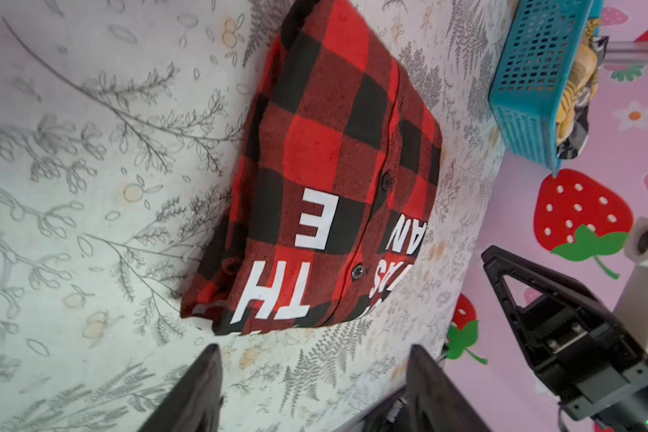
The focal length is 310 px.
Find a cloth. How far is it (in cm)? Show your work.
Position in the image: (312, 250)
Edges: (280, 328), (382, 45)
Apparent size = √((382 - 280)² + (328 - 45)²) = 301 px
Physical size ≈ 19.2 cm
Depth = focal length × physical size / apparent size = 310 × 19.2 / 301 = 19.8 cm
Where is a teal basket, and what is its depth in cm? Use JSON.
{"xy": [558, 7], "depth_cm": 47.4}
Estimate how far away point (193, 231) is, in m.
0.19
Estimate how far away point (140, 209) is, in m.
0.16
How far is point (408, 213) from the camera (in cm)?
28.9
